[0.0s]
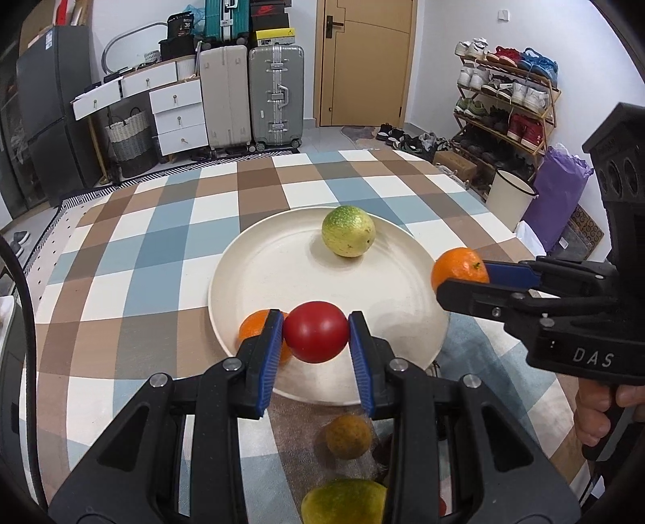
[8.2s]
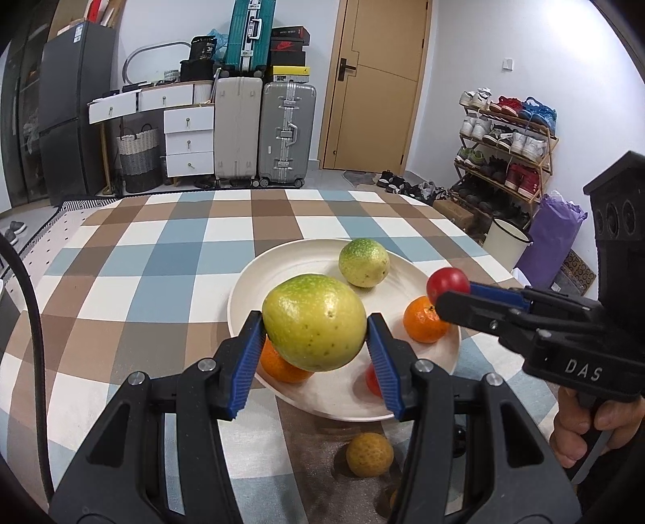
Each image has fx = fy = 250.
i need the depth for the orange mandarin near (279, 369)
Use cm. The depth at the orange mandarin near (279, 369) is 17.6 cm.
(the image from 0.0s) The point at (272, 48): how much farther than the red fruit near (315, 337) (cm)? The depth of the point at (272, 48) exceeds that of the red fruit near (315, 337) by 123.0 cm.
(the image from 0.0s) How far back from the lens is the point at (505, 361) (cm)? The depth at the point at (505, 361) is 19.8 cm.
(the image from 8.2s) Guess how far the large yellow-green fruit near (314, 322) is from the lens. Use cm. The photo places the large yellow-green fruit near (314, 322) at a depth of 10.2 cm.
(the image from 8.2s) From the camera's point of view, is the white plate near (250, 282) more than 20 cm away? Yep.
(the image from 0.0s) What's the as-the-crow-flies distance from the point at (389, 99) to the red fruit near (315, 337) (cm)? The estimated distance from the red fruit near (315, 337) to the point at (389, 99) is 312.7 cm.
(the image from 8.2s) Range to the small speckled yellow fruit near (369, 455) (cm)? The distance from the camera to the small speckled yellow fruit near (369, 455) comes out to 12.4 cm.
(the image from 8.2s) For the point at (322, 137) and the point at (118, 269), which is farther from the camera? Of the point at (322, 137) and the point at (118, 269), the more distant from the viewpoint is the point at (322, 137).
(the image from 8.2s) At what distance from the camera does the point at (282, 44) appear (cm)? Seen from the camera, the point at (282, 44) lies at a depth of 151.4 cm.
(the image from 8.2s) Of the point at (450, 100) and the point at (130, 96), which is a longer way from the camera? Given the point at (450, 100) and the point at (130, 96), the farther one from the lens is the point at (450, 100).
